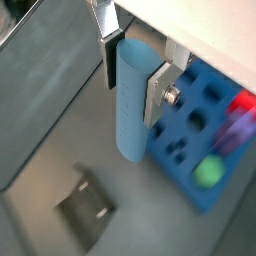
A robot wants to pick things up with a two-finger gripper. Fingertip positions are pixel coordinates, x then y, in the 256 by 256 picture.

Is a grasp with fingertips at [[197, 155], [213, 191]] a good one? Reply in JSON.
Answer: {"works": true}

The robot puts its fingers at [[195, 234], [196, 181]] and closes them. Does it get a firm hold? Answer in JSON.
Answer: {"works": false, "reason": "finger_hits_object"}

